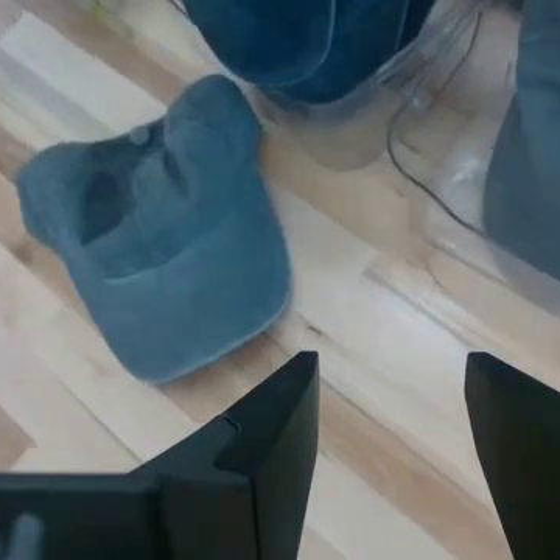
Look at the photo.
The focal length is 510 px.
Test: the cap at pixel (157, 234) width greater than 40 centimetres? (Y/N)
N
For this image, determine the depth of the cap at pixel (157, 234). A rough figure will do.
Somewhere near 0.33 metres.
